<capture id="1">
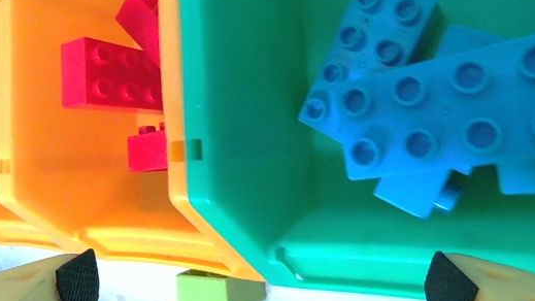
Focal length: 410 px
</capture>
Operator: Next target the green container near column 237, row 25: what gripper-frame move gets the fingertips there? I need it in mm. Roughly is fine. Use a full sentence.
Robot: In the tool frame, the green container near column 237, row 25 is offset from the fingertips by 8 mm left, 40 mm up and 77 mm forward.
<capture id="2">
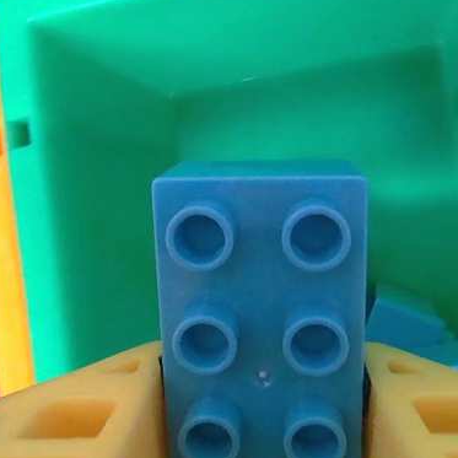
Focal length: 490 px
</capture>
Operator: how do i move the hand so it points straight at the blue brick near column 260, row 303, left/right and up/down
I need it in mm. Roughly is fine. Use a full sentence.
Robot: For the TCP to aim directly at the blue brick near column 260, row 303, the required in-plane correction is 1 mm left and 25 mm up.
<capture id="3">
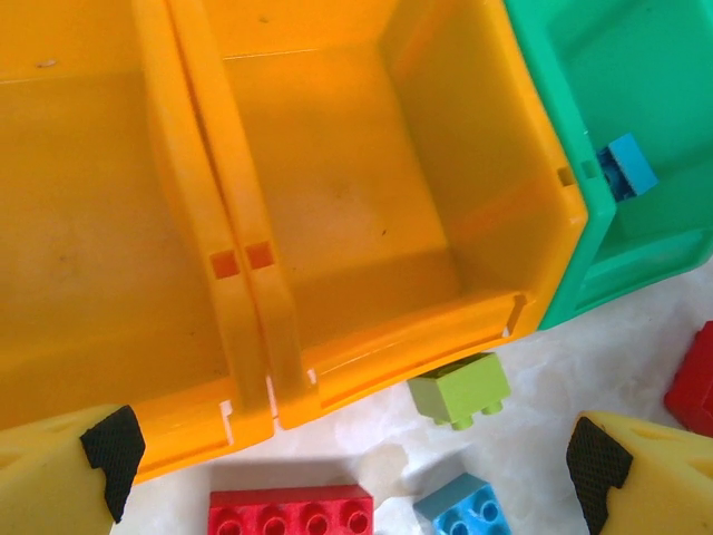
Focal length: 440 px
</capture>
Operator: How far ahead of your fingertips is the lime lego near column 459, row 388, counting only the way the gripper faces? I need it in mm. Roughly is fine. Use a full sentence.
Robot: Looking down the gripper's axis, the fingertips are behind the lime lego near column 459, row 388 by 73 mm.
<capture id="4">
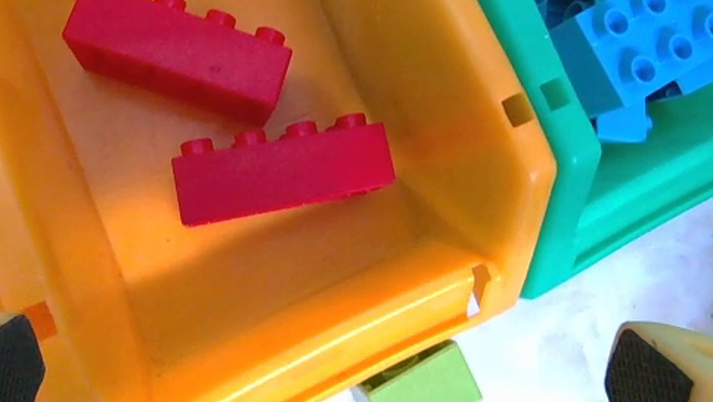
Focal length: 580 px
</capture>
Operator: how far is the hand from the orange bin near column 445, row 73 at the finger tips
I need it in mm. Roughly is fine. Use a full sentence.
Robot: The Euclidean distance from the gripper fingertips to the orange bin near column 445, row 73 is 83 mm.
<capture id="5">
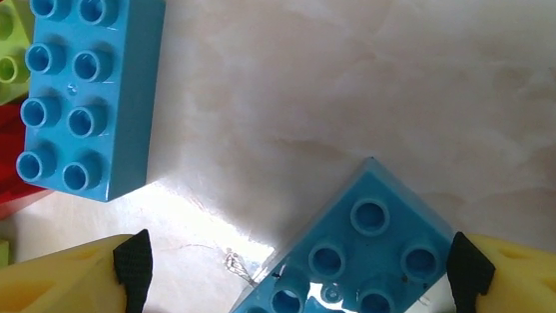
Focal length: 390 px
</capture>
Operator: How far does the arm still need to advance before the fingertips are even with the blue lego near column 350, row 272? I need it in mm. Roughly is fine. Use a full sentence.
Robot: Counting only the direction the gripper points, the blue lego near column 350, row 272 is ahead of the jaw tips by 5 mm.
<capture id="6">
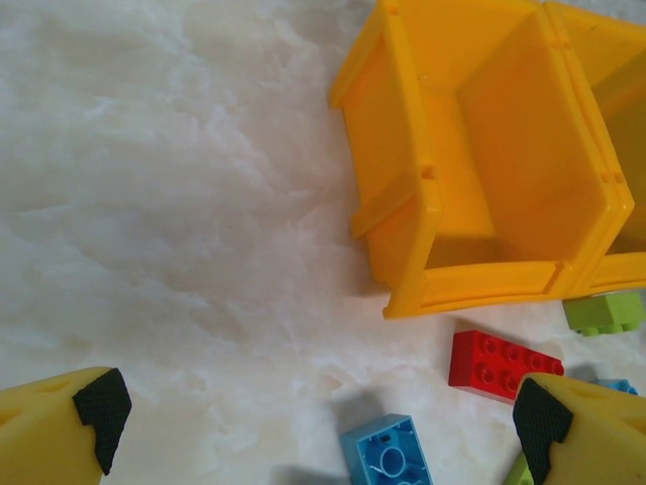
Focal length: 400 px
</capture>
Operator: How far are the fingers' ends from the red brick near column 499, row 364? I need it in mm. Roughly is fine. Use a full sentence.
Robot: The red brick near column 499, row 364 is located 166 mm from the end effector's fingertips.
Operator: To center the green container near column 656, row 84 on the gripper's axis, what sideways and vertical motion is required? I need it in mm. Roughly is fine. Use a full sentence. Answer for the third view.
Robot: The sideways and vertical offset from the gripper's axis to the green container near column 656, row 84 is 159 mm right and 60 mm up.
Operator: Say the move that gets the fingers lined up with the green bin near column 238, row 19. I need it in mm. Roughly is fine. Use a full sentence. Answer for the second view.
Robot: The sideways and vertical offset from the gripper's axis to the green bin near column 238, row 19 is 6 mm left and 58 mm up.
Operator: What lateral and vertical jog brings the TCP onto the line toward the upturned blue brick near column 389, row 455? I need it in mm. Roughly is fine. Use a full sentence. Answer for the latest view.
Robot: Lining the jaws up with the upturned blue brick near column 389, row 455 requires a translation of 34 mm right and 101 mm down.
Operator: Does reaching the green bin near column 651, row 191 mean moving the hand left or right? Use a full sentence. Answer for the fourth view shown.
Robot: Horizontally, the green bin near column 651, row 191 is offset from the gripper to the right.
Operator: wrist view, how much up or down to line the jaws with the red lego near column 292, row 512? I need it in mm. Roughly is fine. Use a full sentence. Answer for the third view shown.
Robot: To line the gripper up with the red lego near column 292, row 512 in its own frame, it must move 83 mm down.
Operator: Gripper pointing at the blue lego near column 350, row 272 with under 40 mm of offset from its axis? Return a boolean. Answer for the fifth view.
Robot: True
